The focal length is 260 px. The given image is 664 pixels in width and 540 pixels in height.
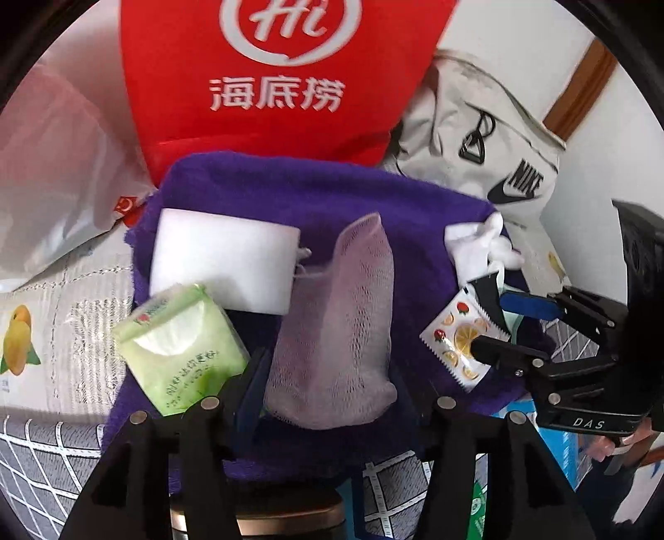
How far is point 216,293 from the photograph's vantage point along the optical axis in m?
0.124

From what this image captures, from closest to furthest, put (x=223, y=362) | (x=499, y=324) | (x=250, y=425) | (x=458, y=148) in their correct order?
1. (x=250, y=425)
2. (x=223, y=362)
3. (x=499, y=324)
4. (x=458, y=148)

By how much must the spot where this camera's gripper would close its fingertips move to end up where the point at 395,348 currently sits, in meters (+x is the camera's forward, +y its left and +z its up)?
(0.043, -0.048, -0.008)

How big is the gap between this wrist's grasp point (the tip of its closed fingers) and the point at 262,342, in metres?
0.043

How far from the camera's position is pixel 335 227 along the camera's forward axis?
0.676 feet

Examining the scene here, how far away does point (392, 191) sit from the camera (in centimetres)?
22.1

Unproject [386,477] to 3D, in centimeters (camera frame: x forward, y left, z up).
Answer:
(13.3, -3.9, -12.5)

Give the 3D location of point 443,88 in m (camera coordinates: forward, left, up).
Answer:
(0.178, -0.116, 0.202)

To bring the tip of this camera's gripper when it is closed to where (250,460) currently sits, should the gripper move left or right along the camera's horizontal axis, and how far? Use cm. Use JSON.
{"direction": "left", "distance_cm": 3.5}

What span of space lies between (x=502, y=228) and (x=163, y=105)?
0.340 m

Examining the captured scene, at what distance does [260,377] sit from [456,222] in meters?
0.248

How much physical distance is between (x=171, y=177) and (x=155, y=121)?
50mm

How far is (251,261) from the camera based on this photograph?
12.9 cm

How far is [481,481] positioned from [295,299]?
222 mm

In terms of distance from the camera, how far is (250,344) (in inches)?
5.71

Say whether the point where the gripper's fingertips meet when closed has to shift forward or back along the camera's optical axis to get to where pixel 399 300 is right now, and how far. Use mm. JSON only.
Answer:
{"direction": "forward", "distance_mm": 61}

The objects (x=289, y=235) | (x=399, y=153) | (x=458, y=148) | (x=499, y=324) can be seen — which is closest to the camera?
(x=289, y=235)

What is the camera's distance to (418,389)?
84mm

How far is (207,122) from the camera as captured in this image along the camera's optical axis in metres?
0.146

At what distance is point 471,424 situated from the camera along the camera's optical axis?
0.062 m

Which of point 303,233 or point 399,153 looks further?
point 399,153

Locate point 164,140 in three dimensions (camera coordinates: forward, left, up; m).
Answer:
(0.146, 0.129, 0.117)

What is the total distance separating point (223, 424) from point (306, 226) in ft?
0.527

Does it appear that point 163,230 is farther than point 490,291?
No

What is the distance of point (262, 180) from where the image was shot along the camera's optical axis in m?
0.187

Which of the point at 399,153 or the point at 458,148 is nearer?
the point at 458,148

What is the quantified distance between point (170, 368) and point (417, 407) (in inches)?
4.03
